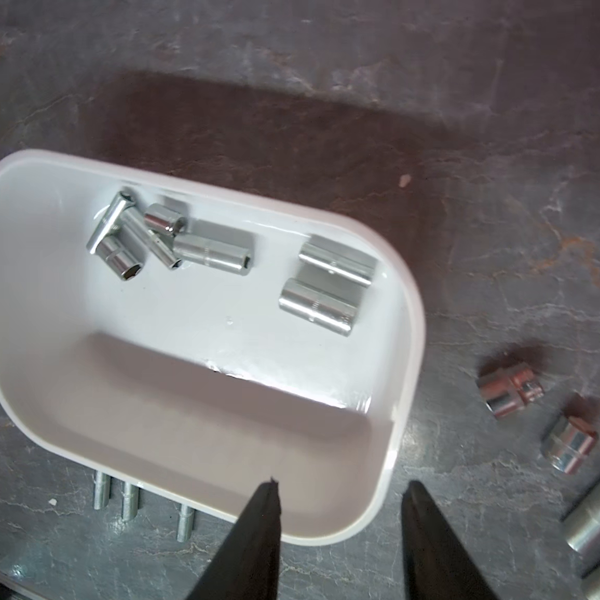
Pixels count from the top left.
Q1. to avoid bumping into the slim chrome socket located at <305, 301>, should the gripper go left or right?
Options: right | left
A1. right

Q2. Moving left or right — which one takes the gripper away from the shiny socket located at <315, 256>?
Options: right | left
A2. right

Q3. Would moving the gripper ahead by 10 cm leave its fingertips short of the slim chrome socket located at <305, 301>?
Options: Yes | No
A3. Yes

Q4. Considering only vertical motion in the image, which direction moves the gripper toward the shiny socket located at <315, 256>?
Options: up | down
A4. up

